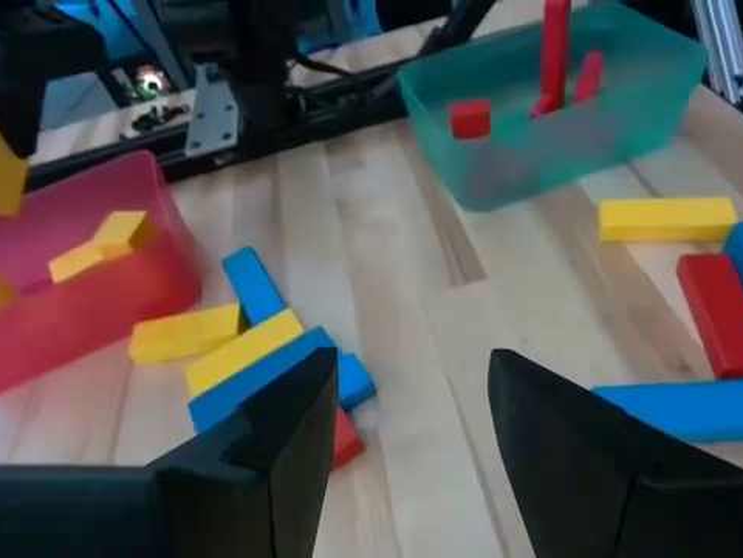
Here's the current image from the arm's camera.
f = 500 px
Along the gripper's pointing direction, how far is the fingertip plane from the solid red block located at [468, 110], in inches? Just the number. 9.4
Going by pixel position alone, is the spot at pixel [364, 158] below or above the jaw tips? above
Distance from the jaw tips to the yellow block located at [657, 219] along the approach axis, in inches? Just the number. 8.1
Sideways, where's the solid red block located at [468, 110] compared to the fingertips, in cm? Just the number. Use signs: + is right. 5.0
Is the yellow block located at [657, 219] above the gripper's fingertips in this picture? yes
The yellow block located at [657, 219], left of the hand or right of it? right
